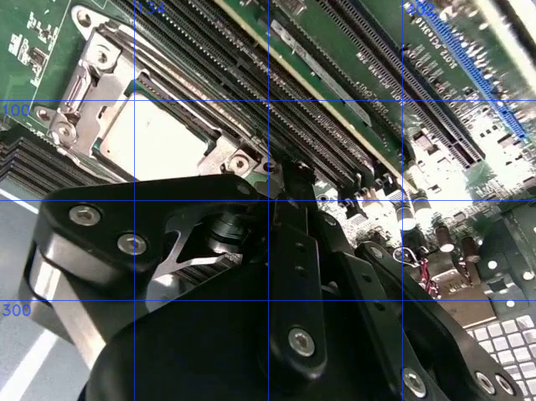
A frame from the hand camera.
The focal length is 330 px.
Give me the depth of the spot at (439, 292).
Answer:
Roughly 0.175m.
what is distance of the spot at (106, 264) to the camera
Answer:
Roughly 0.066m.
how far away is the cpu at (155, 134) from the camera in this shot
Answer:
Roughly 0.145m.
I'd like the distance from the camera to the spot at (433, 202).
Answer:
Roughly 0.157m.
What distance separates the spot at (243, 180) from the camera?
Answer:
Roughly 0.119m.
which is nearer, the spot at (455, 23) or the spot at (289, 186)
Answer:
The spot at (455, 23).
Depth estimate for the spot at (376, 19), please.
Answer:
Roughly 0.111m.
